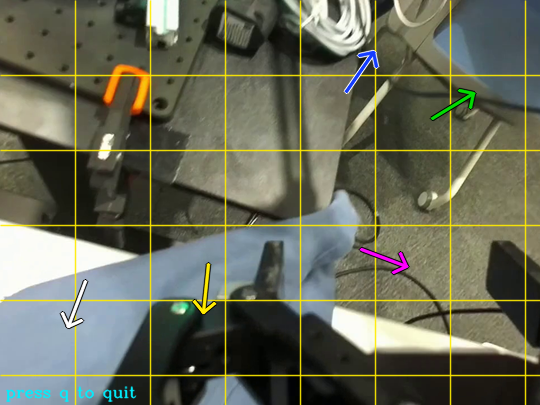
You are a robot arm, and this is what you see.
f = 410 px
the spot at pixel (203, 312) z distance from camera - 11.5 cm
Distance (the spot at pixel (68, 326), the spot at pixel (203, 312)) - 23.8 cm
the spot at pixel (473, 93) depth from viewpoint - 88.1 cm
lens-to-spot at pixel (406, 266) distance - 114.9 cm
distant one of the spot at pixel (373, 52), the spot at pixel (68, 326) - The spot at pixel (373, 52)
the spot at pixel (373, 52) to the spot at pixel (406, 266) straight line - 74.2 cm
